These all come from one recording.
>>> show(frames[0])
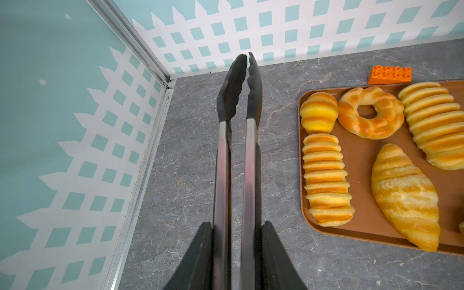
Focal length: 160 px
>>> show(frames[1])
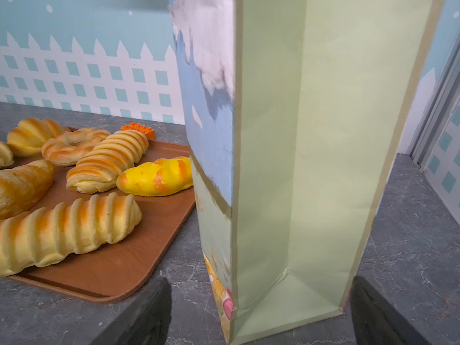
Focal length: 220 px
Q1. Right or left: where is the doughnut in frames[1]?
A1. Left

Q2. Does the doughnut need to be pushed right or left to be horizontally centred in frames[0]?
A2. Left

